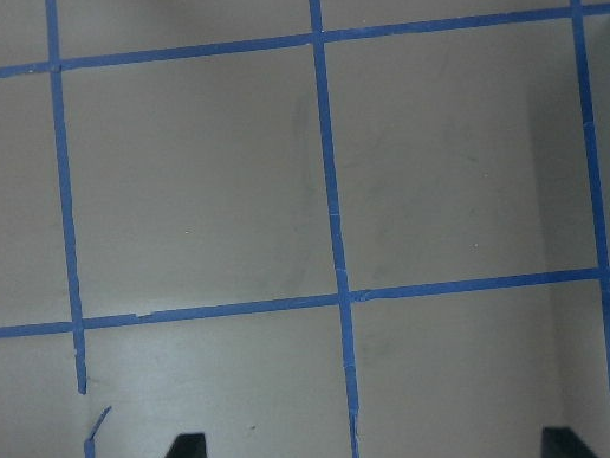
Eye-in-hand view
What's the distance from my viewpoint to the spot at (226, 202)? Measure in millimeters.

roughly 507 mm

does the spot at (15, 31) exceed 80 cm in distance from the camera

no

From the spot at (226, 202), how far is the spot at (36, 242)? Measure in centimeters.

roughly 17.9 cm

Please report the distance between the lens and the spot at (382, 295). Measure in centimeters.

roughly 49.7 cm

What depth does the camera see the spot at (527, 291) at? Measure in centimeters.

roughly 48.8 cm

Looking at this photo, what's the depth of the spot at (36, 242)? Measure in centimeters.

roughly 51.6 cm

